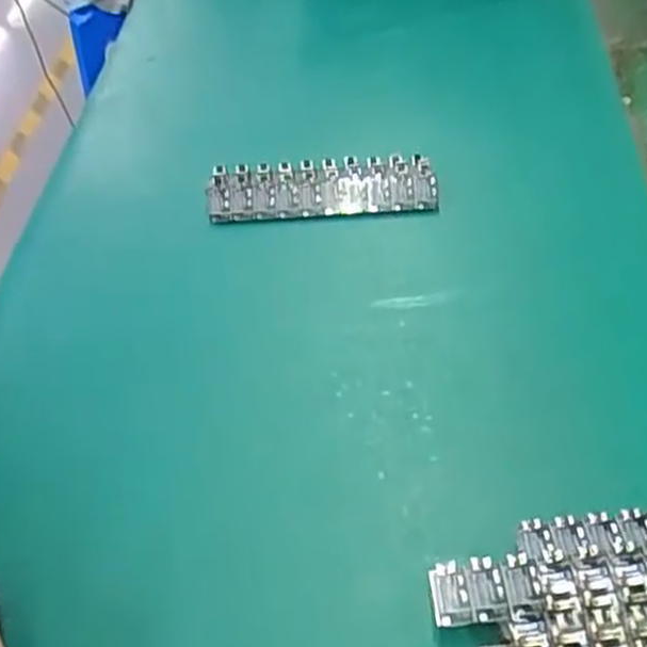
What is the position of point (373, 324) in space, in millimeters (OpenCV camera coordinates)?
(21, 0, 349)

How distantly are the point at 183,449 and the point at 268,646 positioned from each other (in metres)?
0.085

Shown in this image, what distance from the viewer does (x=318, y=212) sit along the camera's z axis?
0.399 m

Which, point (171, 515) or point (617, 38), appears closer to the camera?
point (171, 515)

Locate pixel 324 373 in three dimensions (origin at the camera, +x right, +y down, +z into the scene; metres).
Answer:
(0.001, 0.020, 0.332)

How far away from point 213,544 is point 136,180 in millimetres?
220

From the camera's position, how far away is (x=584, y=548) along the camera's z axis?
0.258 meters

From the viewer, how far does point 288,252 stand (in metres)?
0.390

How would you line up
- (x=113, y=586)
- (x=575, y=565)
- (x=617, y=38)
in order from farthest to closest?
1. (x=617, y=38)
2. (x=113, y=586)
3. (x=575, y=565)

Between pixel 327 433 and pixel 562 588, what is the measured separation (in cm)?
10.3

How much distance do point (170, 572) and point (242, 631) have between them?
3.4 cm

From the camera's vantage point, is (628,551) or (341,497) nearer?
(628,551)

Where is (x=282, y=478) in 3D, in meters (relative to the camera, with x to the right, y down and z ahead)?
(-0.015, 0.056, 0.304)

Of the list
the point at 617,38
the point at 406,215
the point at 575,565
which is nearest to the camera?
the point at 575,565

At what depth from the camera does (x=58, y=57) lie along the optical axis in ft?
6.499

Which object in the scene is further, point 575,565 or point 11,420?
point 11,420

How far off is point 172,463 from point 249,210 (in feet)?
0.453

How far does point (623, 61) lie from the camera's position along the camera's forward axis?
1.565 feet

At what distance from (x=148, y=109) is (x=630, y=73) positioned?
274 millimetres

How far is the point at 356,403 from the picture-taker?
1.054ft

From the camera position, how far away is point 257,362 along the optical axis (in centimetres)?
34.3

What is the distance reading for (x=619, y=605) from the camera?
0.241 meters

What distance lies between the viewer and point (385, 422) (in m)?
0.314
